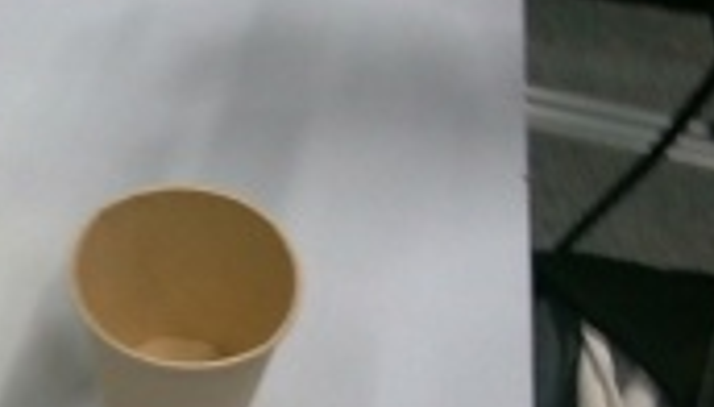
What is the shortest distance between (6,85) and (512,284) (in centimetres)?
26.0

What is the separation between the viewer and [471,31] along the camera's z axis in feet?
1.737

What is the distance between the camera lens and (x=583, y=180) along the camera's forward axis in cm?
149.0

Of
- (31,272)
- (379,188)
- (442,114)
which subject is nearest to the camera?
(31,272)

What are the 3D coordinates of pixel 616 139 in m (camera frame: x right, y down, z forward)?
(0.409, -0.102, 1.569)

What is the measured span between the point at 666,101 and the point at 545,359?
131.4 cm

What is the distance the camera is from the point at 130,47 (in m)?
0.467

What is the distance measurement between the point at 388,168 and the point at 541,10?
4.638 ft

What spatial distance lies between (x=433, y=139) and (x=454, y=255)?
2.91 inches

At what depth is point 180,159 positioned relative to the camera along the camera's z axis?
0.420 m

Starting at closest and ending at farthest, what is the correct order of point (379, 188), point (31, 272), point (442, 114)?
point (31, 272), point (379, 188), point (442, 114)

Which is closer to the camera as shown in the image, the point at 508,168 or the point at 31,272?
the point at 31,272

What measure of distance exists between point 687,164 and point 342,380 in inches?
51.94

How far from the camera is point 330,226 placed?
0.411 meters

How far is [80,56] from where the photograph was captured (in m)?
0.456

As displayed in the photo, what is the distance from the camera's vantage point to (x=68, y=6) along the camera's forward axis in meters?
0.481

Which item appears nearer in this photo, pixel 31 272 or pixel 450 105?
pixel 31 272

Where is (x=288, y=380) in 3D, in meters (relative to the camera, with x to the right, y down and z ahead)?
(-0.028, 0.069, 0.353)

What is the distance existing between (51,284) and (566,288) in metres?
0.257

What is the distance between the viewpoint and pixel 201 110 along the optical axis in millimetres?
445

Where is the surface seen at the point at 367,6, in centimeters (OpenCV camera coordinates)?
(0.4, -11.2, 52.7)

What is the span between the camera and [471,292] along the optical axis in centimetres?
40.2
